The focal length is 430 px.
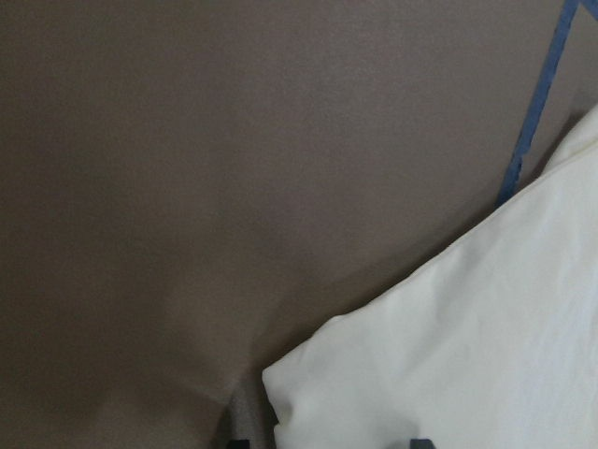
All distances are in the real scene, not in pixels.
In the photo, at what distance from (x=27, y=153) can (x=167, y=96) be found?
4.5cm

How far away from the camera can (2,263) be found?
124mm

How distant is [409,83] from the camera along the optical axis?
0.18 m

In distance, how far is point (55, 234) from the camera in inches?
5.12

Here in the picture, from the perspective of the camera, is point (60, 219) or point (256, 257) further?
point (256, 257)

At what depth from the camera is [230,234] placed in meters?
0.15

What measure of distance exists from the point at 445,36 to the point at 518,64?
47mm

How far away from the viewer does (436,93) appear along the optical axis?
19.1 cm

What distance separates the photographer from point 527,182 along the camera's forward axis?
0.712 ft

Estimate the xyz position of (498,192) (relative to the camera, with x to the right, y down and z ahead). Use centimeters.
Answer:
(9.5, -1.7, 20.8)

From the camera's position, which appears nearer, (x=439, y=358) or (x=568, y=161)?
(x=439, y=358)

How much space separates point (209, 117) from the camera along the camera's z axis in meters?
0.15

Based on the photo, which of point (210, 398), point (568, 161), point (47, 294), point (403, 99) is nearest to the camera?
point (47, 294)

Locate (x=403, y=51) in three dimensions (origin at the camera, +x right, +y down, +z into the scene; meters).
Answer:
(0.043, -0.073, 0.182)

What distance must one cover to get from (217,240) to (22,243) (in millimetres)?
58

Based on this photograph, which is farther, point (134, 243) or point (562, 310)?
point (562, 310)

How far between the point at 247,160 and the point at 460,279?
107 millimetres

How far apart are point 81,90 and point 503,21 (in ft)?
0.61

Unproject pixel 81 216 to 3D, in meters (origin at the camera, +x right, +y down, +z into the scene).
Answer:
(-0.067, -0.003, 0.133)

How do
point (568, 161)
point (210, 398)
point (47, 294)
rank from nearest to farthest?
point (47, 294)
point (210, 398)
point (568, 161)

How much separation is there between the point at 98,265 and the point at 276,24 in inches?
4.08

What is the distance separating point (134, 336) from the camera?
0.14 metres

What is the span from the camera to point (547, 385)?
0.22 metres
